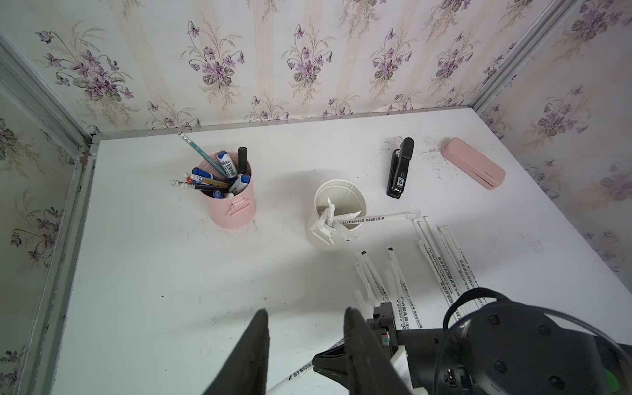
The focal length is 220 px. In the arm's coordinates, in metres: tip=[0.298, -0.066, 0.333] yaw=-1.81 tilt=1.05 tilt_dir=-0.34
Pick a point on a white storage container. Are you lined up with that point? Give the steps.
White storage container: at (355, 202)
Going straight down, the gripper lands at: (280, 340)
Gap right in the image ≈ 0.120 m
Gap up in the image ≈ 0.202 m
Image right, in the arm's axes = (cos(yaw), sin(yaw)) = (cos(-1.81), sin(-1.81)) = (-0.237, -0.972)
Image up, in the arm's axes = (-sin(yaw), cos(yaw)) = (0.972, -0.237)
Move = gap right · image right + gap up · image up = 0.120 · (-0.237, -0.972) + 0.202 · (0.972, -0.237) = (0.168, -0.165) m
Goal = tip + move = (0.298, -0.066) + (0.168, -0.165) = (0.466, -0.231) m
Length of the move = √(0.168² + (-0.165)²) = 0.235 m
Lined up (within 0.02 m)? 0.235 ≥ 0.02, so no
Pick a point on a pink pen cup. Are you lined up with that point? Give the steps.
Pink pen cup: at (232, 208)
Going straight down, the gripper lands at: (280, 340)
Gap right in the image ≈ -0.097 m
Gap up in the image ≈ 0.173 m
Image right, in the arm's axes = (cos(yaw), sin(yaw)) = (cos(-1.81), sin(-1.81)) = (-0.237, -0.972)
Image up, in the arm's axes = (-sin(yaw), cos(yaw)) = (0.972, -0.237)
Move = gap right · image right + gap up · image up = -0.097 · (-0.237, -0.972) + 0.173 · (0.972, -0.237) = (0.191, 0.053) m
Goal = tip + move = (0.298, -0.066) + (0.191, 0.053) = (0.489, -0.013) m
Length of the move = √(0.191² + 0.053²) = 0.198 m
Lined up (within 0.02 m)? 0.198 ≥ 0.02, so no
